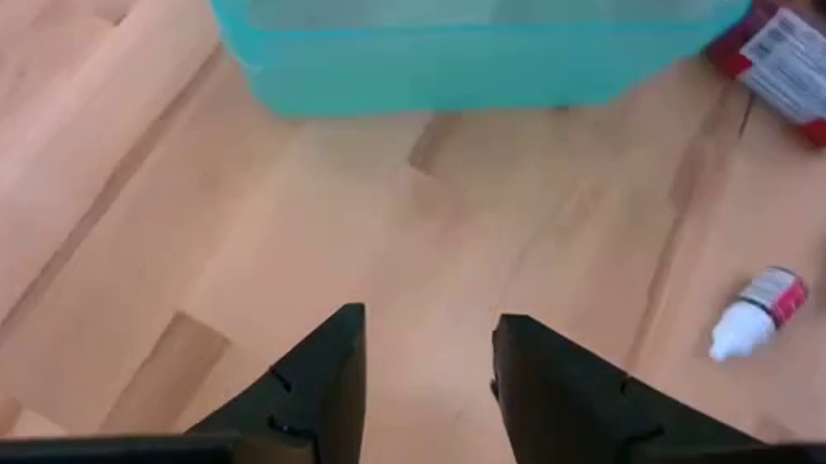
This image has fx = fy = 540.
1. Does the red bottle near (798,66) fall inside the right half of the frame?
yes
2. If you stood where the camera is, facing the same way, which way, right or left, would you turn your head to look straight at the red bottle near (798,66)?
right
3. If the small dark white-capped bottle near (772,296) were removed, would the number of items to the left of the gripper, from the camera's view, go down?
no
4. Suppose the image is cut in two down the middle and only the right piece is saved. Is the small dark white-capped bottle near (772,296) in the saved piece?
yes
